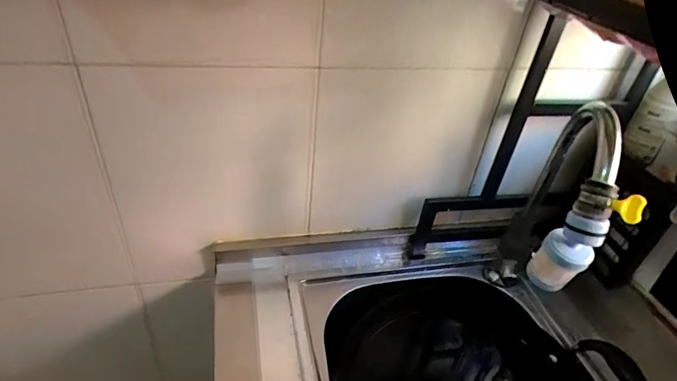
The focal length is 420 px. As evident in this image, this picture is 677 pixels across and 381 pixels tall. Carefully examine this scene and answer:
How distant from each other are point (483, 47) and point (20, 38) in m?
0.50

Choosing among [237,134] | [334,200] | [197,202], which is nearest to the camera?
[237,134]

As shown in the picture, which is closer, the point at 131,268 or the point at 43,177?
the point at 43,177

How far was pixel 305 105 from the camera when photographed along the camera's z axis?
486mm

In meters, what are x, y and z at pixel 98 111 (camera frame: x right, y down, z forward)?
(-0.252, -0.083, 0.445)

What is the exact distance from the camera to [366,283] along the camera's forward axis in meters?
0.63

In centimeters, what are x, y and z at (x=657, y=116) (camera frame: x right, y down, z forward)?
(42.8, -9.9, 56.9)

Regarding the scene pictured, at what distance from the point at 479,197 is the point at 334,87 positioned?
282mm

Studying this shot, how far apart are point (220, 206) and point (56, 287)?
26.3 centimetres

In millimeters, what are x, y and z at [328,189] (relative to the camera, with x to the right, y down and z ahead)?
(-14, -2, 614)

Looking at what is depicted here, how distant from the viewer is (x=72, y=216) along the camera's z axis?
1.776 ft

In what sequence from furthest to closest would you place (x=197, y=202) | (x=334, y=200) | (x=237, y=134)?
(x=334, y=200) > (x=197, y=202) > (x=237, y=134)

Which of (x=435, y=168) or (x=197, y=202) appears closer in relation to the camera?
(x=197, y=202)

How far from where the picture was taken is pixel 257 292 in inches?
25.13

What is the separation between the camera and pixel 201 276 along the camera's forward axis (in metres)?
0.62

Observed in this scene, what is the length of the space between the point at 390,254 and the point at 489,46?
1.087 feet

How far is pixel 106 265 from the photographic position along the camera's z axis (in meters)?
0.59

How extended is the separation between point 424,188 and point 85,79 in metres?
0.46

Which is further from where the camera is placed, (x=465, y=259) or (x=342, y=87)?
(x=465, y=259)

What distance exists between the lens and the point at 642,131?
58.5 cm

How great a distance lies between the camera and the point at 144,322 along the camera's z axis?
63.8 cm

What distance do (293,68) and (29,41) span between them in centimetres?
25.5

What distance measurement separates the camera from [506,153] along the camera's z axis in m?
0.59
